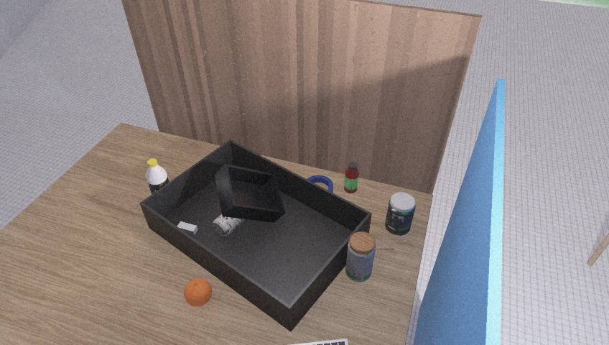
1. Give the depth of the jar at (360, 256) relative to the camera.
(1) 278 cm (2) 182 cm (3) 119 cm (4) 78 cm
3
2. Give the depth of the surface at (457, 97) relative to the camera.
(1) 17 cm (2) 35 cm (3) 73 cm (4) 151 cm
4
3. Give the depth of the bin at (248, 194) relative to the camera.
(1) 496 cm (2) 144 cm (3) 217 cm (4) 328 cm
2
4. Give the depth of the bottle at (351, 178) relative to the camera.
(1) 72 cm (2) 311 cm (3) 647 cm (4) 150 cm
4
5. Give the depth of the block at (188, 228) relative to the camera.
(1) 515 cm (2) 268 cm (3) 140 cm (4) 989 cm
3
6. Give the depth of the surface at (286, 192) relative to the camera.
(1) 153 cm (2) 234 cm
1
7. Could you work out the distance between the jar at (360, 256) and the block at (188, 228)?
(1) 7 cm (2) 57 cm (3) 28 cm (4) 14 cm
2
